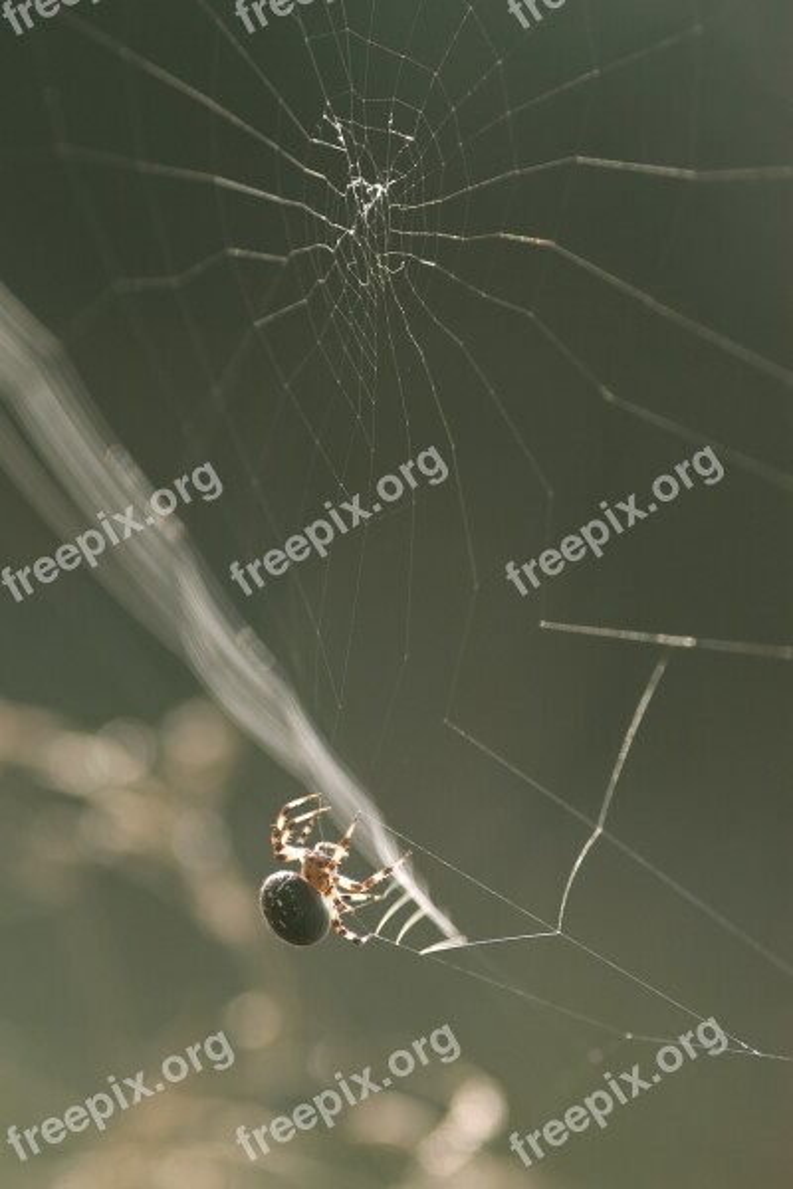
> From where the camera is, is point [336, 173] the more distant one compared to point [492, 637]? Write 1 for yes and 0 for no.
0
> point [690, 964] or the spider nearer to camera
The spider
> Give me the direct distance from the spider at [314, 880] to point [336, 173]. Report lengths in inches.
3.4 in
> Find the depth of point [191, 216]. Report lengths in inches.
15.7 in
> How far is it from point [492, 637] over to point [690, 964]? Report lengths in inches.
2.6 in
